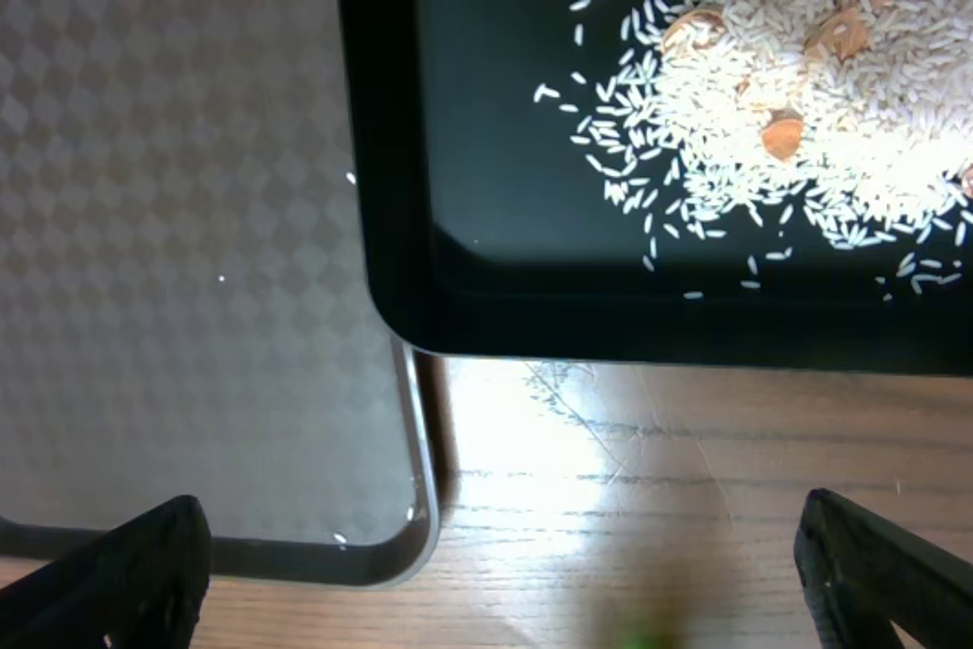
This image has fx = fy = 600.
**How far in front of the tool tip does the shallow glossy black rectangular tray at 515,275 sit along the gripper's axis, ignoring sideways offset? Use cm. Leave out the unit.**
14.1

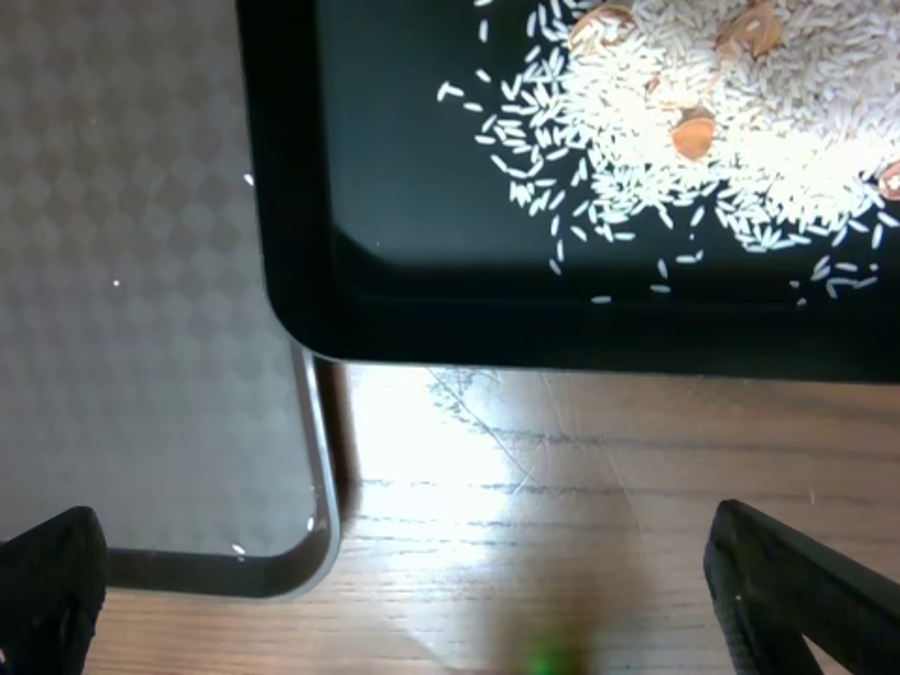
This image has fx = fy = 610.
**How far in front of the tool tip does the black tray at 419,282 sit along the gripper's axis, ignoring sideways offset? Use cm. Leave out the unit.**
14.0

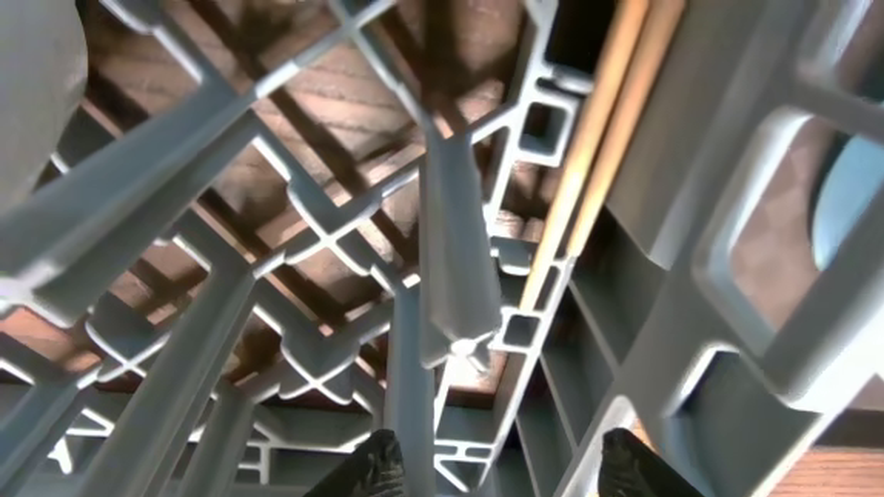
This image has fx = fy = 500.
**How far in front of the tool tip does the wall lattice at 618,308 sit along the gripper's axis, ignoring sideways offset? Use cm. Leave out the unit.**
5.8

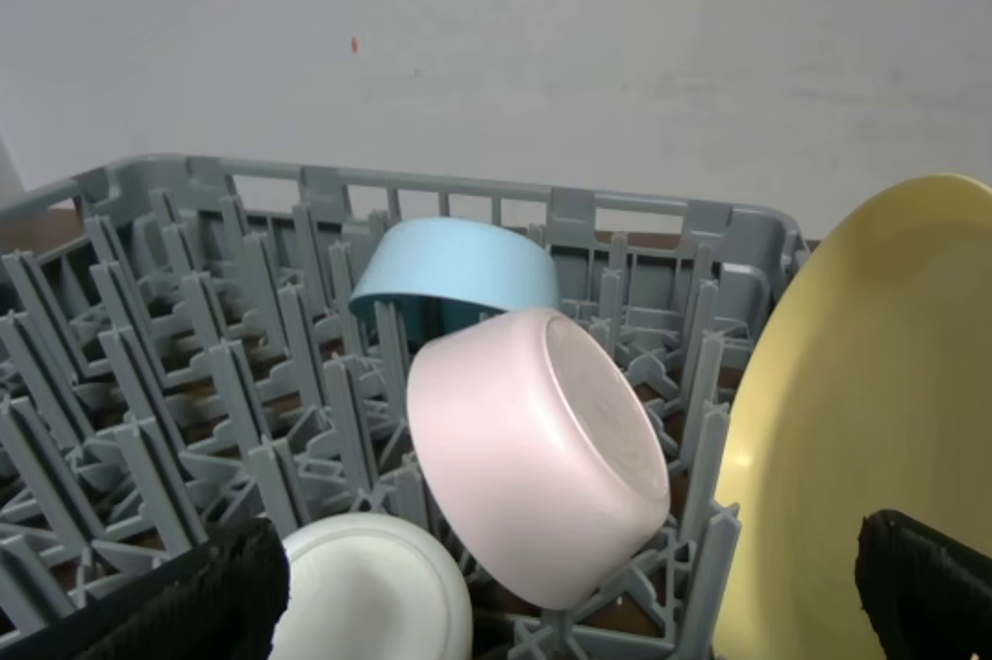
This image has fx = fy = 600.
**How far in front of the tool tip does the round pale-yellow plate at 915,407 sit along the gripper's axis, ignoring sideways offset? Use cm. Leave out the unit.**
10.1

